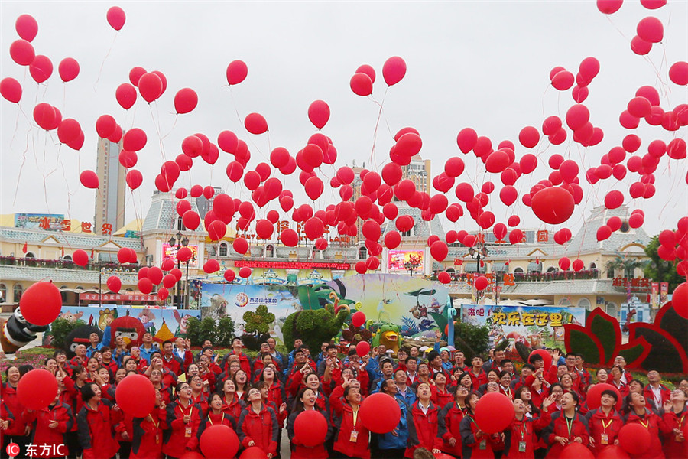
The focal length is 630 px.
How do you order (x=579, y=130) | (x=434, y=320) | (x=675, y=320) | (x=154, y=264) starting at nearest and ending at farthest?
(x=579, y=130) → (x=675, y=320) → (x=434, y=320) → (x=154, y=264)

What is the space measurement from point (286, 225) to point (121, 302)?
1065 cm

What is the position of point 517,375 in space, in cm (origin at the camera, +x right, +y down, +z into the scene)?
(229, 192, 827)

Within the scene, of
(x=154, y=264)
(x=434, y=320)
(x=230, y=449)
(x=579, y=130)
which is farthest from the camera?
(x=154, y=264)

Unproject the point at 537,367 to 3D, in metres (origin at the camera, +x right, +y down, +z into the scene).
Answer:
(2.46, 1.75, 7.97)

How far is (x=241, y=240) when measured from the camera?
468 inches

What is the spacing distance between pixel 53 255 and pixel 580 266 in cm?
3771

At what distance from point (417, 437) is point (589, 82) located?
20.0 feet

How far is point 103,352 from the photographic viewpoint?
8.38 m

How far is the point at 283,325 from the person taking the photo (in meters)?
18.0

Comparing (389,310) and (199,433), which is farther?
(389,310)

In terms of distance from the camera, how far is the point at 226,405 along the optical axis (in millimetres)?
6277

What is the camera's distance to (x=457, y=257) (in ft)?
154

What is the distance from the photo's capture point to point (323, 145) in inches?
386

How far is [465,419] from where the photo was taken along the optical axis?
19.9ft

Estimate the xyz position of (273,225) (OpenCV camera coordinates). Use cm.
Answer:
(-129, -8, 1151)

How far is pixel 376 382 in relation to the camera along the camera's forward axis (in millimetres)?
7730

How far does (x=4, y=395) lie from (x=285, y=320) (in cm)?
1176

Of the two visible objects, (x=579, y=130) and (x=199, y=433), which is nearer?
(x=199, y=433)

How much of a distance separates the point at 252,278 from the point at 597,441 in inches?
1380

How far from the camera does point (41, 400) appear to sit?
576 cm

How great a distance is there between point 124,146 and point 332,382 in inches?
178

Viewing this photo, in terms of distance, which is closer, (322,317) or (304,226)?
(304,226)
